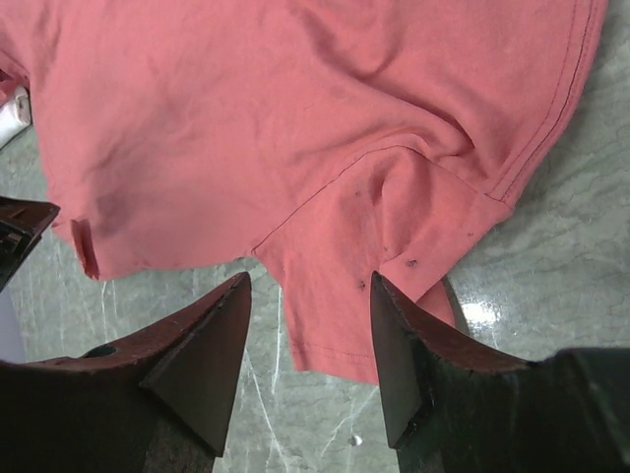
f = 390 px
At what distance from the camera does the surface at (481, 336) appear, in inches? 8.7 in
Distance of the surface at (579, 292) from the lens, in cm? 19.0 cm
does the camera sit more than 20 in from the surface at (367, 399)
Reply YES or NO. NO
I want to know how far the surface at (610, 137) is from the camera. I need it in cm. 17.6 cm
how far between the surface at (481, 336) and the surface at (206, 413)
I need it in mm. 175 mm
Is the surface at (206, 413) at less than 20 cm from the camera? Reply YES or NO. YES
